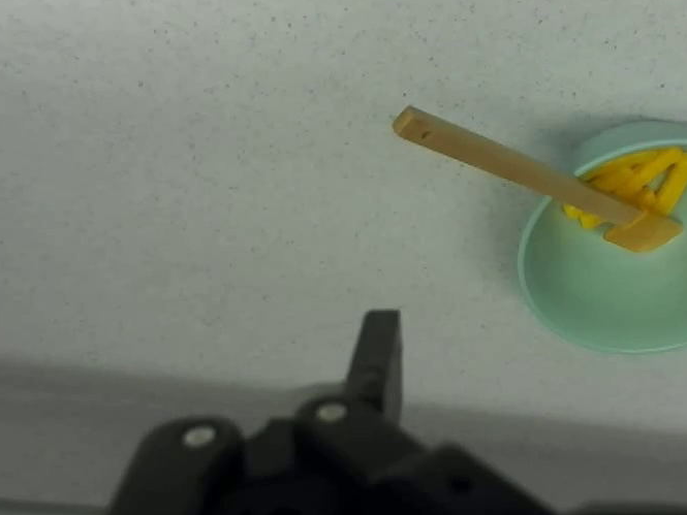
Quick one: depth of pixel column 554, row 237 (inches)?
The camera is 19.5in from pixel column 554, row 237.
Quick one: depth of pixel column 396, row 351 (inches)?
The camera is 5.7in from pixel column 396, row 351.
Quick one: depth of pixel column 120, row 21 (inches)?
The camera is 18.6in from pixel column 120, row 21.
Quick one: depth of pixel column 332, row 140 (inches)?
The camera is 20.0in from pixel column 332, row 140.
Quick one: depth of pixel column 513, row 404 (inches)?
The camera is 26.0in from pixel column 513, row 404.
Quick one: depth of pixel column 259, row 63 (inches)?
The camera is 18.8in from pixel column 259, row 63.
How far is pixel column 120, row 21 away from pixel column 513, row 404 (inches)?
Somewhere around 17.1in.
Could you check if pixel column 409, row 213 is closer to the camera than 9in? Answer yes or no.
No.
